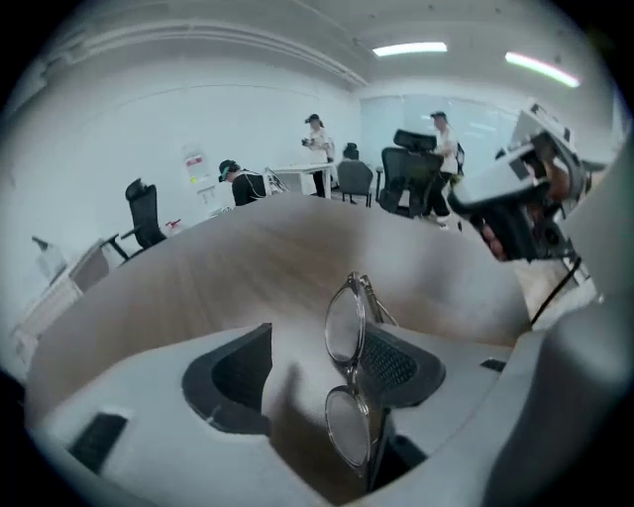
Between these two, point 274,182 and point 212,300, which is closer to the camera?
point 212,300

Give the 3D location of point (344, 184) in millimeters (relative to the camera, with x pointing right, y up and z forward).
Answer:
(337, 831, 1793)

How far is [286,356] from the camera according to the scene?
0.124 metres

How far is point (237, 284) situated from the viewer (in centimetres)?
20.1

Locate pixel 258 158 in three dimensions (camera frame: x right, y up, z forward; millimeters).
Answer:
(-908, 1395, 1994)

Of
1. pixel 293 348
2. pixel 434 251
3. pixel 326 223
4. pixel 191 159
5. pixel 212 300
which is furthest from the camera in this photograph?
pixel 191 159

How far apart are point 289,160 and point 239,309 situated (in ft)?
9.207

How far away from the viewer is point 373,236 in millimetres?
296

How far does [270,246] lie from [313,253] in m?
0.088

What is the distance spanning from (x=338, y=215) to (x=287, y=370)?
35.3cm

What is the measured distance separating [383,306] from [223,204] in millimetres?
2150

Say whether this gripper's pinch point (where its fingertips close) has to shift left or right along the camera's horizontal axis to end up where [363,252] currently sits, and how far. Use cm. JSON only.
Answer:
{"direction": "right", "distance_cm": 7.1}

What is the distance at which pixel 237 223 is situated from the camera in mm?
383

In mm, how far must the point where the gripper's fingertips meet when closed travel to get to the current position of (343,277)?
103

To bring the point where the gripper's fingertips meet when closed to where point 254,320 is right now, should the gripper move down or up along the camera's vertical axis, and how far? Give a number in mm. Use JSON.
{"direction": "down", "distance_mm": 28}

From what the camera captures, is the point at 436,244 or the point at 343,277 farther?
the point at 436,244

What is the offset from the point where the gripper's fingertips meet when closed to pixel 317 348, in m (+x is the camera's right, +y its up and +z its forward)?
(-0.008, -0.043, 0.021)

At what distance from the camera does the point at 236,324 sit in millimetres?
150

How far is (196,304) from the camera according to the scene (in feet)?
0.555

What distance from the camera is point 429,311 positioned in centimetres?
15.0

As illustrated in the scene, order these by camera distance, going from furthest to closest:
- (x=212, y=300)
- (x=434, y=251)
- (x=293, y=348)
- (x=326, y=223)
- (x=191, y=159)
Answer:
(x=191, y=159) > (x=326, y=223) > (x=434, y=251) > (x=212, y=300) > (x=293, y=348)

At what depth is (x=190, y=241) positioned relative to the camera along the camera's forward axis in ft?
1.051

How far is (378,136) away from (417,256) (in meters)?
4.232

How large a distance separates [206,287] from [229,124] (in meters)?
2.427

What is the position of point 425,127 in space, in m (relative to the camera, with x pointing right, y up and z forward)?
(2.335, 2.669, 2.265)

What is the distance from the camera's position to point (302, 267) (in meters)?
0.228
